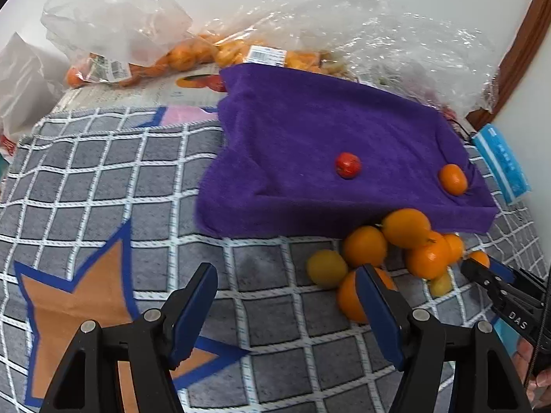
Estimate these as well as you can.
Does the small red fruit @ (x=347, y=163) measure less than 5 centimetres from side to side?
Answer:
Yep.
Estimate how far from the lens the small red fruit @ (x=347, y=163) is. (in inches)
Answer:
8.4 inches.
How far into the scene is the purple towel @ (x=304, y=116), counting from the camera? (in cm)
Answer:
26.9 centimetres.
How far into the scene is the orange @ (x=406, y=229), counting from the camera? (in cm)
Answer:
16.1 centimetres.
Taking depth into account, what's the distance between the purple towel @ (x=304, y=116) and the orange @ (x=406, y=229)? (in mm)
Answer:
176 millimetres.
